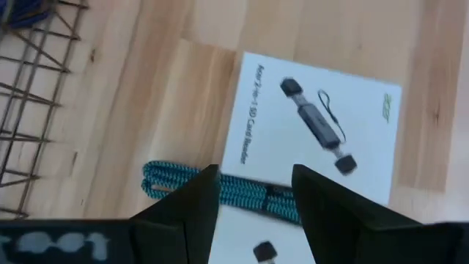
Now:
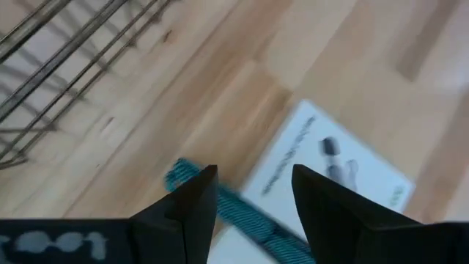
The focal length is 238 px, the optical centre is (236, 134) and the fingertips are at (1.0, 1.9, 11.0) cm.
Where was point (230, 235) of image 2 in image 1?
[225, 214]
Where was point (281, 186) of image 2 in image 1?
[256, 146]
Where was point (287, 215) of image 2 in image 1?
[275, 172]
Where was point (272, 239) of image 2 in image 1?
[269, 202]
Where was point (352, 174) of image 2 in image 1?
[325, 105]
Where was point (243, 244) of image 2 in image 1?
[241, 218]
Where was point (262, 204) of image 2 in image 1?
[246, 172]
